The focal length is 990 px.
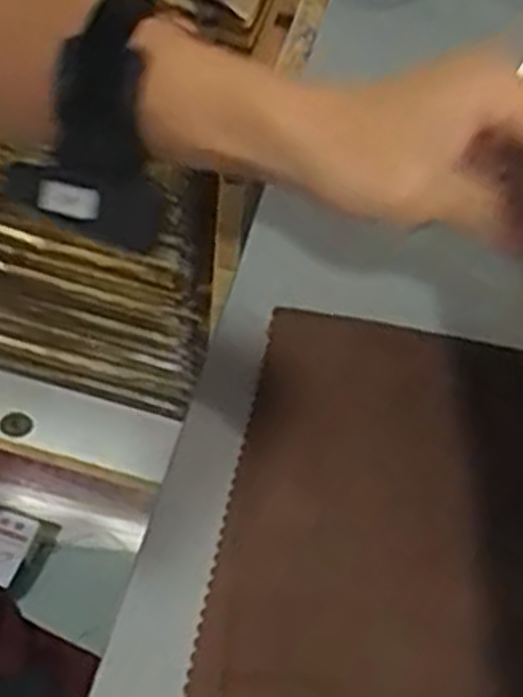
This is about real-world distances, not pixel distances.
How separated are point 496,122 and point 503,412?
140 mm

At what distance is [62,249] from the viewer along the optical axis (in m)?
0.79

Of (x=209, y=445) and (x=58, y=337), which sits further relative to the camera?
(x=58, y=337)

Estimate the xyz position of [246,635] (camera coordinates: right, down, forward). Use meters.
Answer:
(-0.006, 0.114, 0.391)

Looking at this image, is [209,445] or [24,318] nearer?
[209,445]

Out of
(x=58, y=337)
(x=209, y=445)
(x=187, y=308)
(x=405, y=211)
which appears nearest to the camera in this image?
(x=405, y=211)

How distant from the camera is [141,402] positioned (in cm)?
91.5

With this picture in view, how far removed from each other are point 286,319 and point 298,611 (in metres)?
0.15

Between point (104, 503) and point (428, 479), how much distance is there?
72.8 cm

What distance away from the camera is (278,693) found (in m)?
0.38

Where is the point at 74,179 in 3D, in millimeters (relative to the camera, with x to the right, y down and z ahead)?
(-81, -72, 432)

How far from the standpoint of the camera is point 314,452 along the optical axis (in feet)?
1.47

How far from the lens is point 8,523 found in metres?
1.13

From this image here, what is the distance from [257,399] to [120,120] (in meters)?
0.14

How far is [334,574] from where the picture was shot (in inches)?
16.19

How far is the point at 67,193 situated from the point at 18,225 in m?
0.36

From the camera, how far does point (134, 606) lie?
40.1 cm

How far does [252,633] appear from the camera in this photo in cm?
39.2

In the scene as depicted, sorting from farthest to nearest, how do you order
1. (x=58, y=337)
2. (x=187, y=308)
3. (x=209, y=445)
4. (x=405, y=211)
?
(x=58, y=337)
(x=187, y=308)
(x=209, y=445)
(x=405, y=211)

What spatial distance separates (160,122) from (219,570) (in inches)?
7.77

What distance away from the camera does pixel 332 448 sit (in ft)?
1.47

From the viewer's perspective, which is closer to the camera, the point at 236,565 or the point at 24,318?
the point at 236,565

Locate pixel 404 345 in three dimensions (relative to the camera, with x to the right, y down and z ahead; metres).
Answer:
(0.070, -0.001, 0.485)
